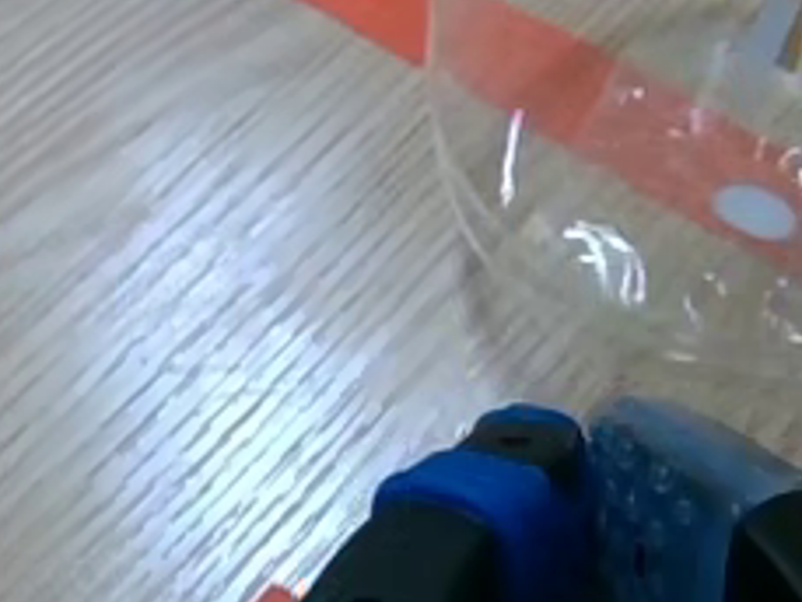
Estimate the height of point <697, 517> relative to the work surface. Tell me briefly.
Relative to the work surface, the height of point <697, 517> is 5.0 centimetres.
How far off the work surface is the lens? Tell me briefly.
The camera is 16.1 centimetres above the work surface.
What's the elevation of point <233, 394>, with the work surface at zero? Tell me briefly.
Measured up from the work surface, point <233, 394> is at 0.0 centimetres.
